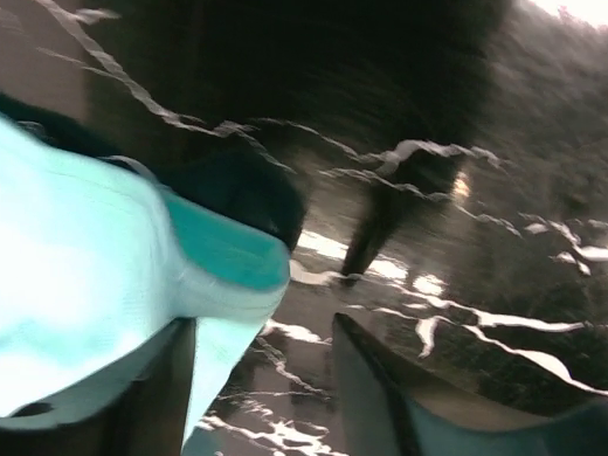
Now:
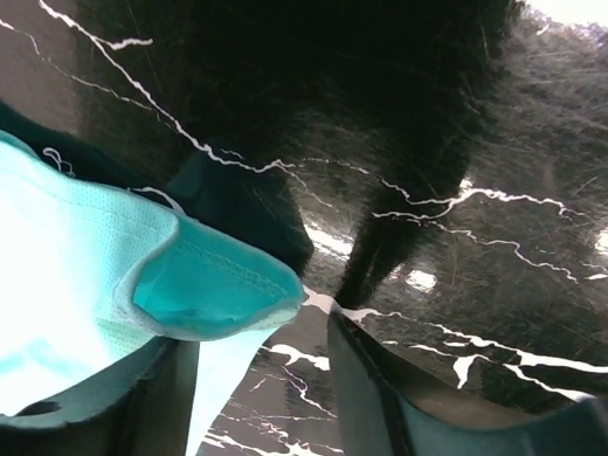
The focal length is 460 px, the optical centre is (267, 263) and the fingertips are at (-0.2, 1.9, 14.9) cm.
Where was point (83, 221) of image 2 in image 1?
[65, 193]
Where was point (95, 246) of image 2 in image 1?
[79, 218]
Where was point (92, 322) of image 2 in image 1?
[85, 299]
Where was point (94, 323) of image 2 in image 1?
[87, 301]
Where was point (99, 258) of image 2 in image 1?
[85, 233]
